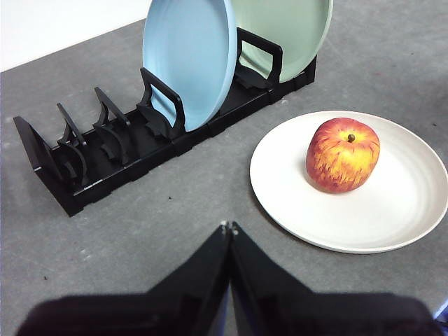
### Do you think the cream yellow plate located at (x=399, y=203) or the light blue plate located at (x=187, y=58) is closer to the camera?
cream yellow plate

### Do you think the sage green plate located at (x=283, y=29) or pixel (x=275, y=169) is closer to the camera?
pixel (x=275, y=169)

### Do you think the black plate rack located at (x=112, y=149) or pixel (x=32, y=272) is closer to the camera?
pixel (x=32, y=272)

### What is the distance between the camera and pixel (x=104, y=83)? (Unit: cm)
58.3

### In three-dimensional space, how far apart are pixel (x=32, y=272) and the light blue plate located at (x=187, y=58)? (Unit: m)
0.310

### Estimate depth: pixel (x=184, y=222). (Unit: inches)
13.8

